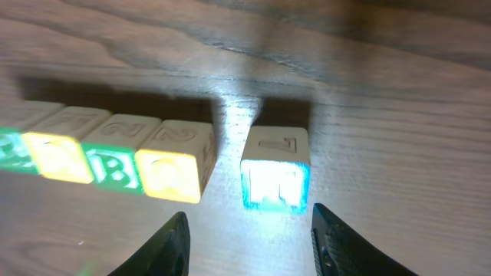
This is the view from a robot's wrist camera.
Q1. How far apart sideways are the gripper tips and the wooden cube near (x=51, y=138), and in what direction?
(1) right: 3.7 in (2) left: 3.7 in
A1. (2)

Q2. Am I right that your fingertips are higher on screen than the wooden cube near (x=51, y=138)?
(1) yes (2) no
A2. (2)

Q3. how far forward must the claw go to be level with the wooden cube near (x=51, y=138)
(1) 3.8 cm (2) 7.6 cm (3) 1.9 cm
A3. (1)

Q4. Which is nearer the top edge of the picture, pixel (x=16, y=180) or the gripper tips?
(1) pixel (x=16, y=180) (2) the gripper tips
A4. (1)

